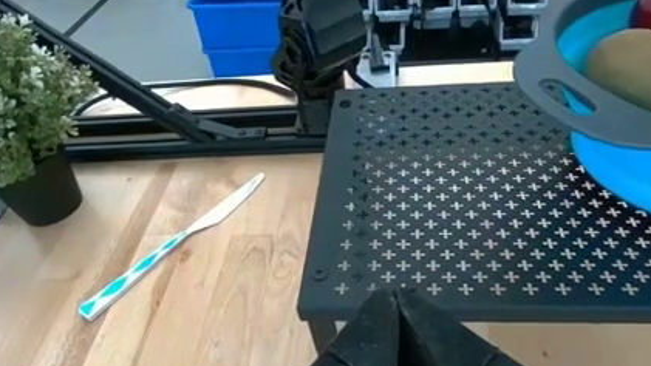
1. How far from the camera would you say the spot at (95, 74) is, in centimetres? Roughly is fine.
54 centimetres
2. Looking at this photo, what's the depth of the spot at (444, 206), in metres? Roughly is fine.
0.30 metres
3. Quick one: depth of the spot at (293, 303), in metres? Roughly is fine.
0.42 metres
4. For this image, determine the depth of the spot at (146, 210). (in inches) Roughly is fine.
21 inches
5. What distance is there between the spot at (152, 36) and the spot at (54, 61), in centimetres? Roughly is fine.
249 centimetres
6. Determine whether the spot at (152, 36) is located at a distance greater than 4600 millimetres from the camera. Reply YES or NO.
NO
